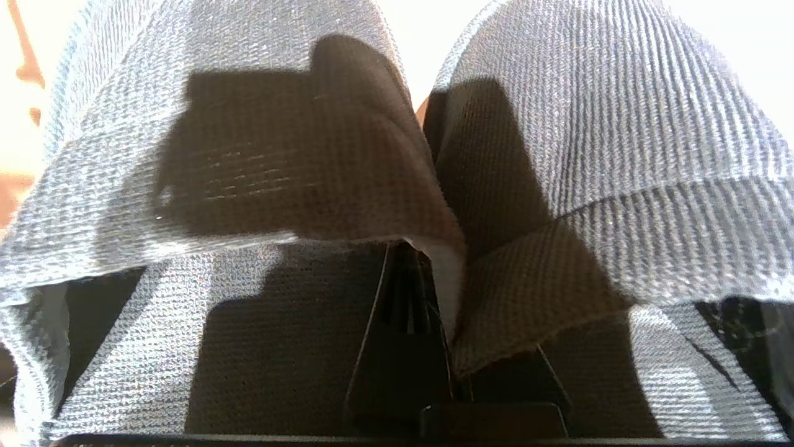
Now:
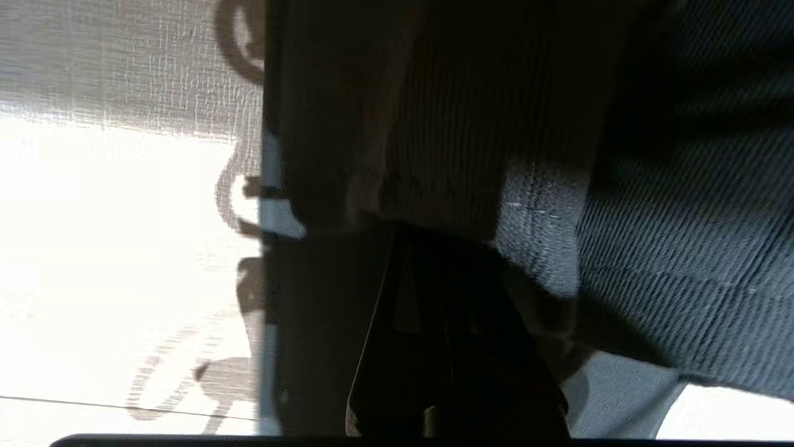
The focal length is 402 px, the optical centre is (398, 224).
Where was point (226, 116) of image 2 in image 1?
out of view
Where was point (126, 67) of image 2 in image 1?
out of view
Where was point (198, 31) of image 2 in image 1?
out of view
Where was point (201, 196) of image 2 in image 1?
out of view
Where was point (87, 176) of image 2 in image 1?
out of view
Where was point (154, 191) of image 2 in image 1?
out of view
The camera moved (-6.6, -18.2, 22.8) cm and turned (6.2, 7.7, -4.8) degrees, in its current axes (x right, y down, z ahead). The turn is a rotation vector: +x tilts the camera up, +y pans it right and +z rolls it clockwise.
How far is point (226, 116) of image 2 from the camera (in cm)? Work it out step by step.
In image 1: out of view, so can't triangulate
Depth by eye ≈ 12.4 cm
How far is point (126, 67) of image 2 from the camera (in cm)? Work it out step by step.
In image 1: out of view, so can't triangulate
Depth by eye ≈ 11.8 cm
